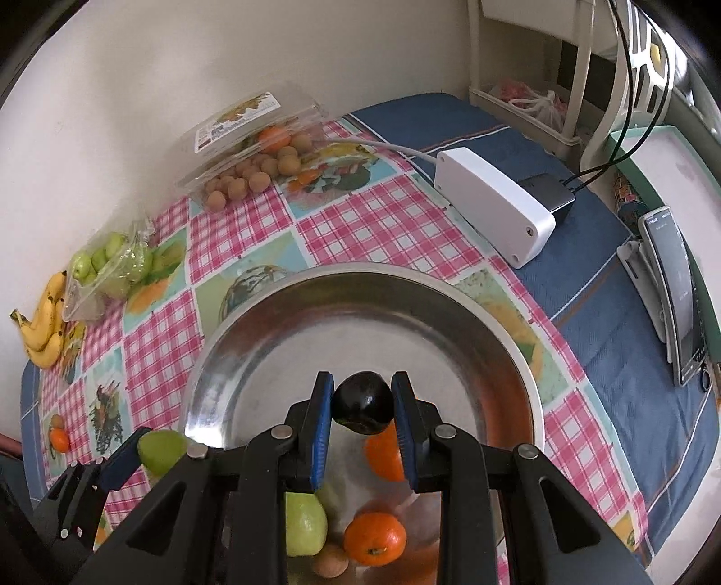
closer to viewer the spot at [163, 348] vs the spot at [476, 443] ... spot at [476, 443]
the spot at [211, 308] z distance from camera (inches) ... 9.0
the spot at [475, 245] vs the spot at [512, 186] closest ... spot at [512, 186]
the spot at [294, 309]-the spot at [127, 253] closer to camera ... spot at [294, 309]
